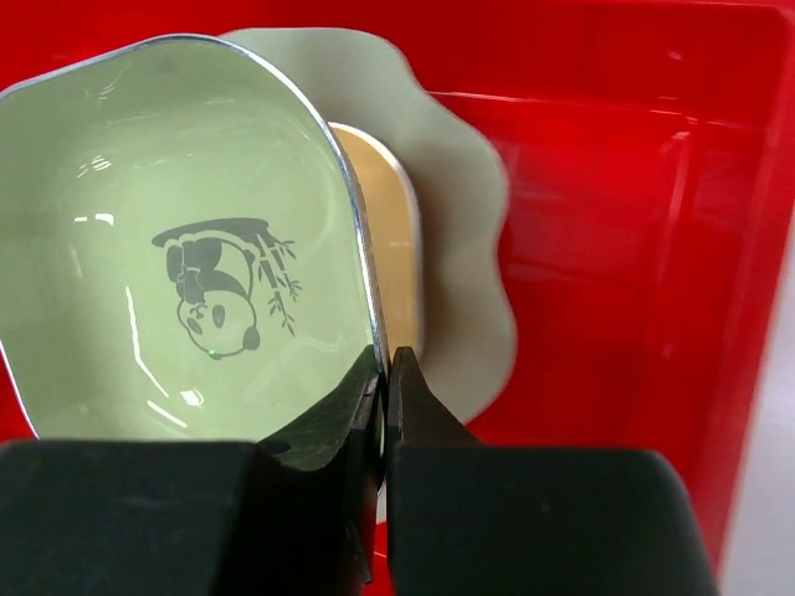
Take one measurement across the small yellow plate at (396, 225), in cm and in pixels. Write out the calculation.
Physical size ≈ 9.4 cm
Opposite edges: (366, 133), (420, 347)
Size in pixels = √((420 - 366)² + (347 - 133)²) = 221 px
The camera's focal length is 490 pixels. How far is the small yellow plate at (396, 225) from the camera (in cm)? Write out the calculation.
Depth = focal length · physical size / size in pixels = 490 · 9.4 / 221 = 20.8 cm
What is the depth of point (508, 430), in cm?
24.7
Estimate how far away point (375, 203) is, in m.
0.21
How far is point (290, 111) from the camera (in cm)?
15.4
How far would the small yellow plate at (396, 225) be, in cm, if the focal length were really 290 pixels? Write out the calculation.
Depth = focal length · physical size / size in pixels = 290 · 9.4 / 221 = 12.3 cm
